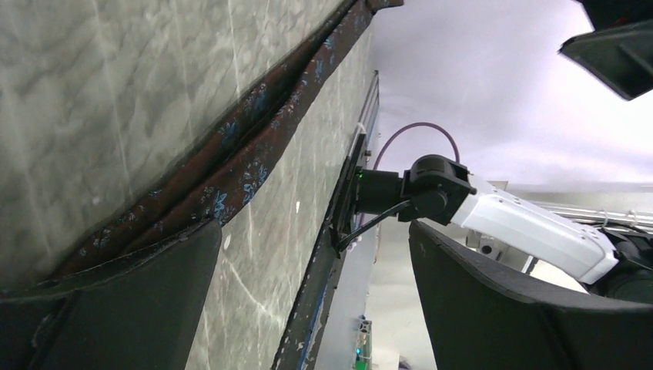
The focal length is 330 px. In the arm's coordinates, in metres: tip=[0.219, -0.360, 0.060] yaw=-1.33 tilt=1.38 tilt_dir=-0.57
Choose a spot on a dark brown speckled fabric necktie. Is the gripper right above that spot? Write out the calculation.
Dark brown speckled fabric necktie: at (209, 188)
Spot straight below the gripper: (235, 219)
Gap right in the picture ≈ -0.019 m
Gap up in the picture ≈ 0.017 m
Picture right, in the arm's axes = (cos(yaw), sin(yaw)) = (cos(-1.33), sin(-1.33)) = (0.238, -0.971)
Picture up, in the arm's axes = (-sin(yaw), cos(yaw)) = (0.971, 0.238)
Move = gap right · picture right + gap up · picture up = -0.019 · (0.238, -0.971) + 0.017 · (0.971, 0.238) = (0.012, 0.022) m
Target = tip + move = (0.219, -0.360) + (0.012, 0.022) = (0.231, -0.338) m
Length of the move = √(0.012² + 0.022²) = 0.025 m
Lined up (within 0.02 m)? 0.025 ≥ 0.02, so no
